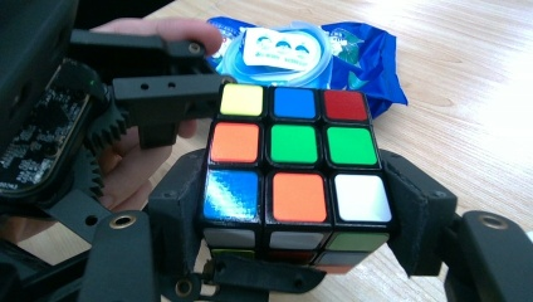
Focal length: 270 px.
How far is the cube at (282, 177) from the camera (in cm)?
7.6
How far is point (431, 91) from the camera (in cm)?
26.2
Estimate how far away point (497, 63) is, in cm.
27.3
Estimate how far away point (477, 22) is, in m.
0.32
